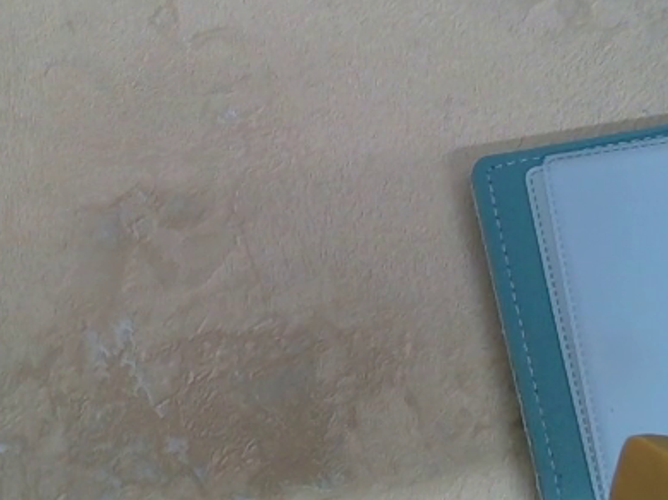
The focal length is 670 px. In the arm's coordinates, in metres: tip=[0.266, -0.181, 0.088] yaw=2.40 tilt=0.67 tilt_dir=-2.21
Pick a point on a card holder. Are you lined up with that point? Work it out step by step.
Card holder: pixel (655, 338)
Where the gripper would land, going straight down: (298, 428)
Offset right in the picture ≈ 0.084 m
Offset up in the picture ≈ 0.021 m
Picture right, in the arm's axes = (cos(yaw), sin(yaw)) = (cos(2.40), sin(2.40)) = (-0.737, 0.675)
Picture up, in the arm's axes = (-sin(yaw), cos(yaw)) = (-0.675, -0.737)
Move = offset right × picture right + offset up × picture up = 0.084 × (-0.737, 0.675) + 0.021 × (-0.675, -0.737) = (-0.076, 0.041) m
New position = tip + move = (0.266, -0.181) + (-0.076, 0.041) = (0.190, -0.140) m
Distance to move = √((-0.076)² + 0.041²) = 0.086 m
Lined up (within 0.02 m)? 0.086 ≥ 0.02, so no
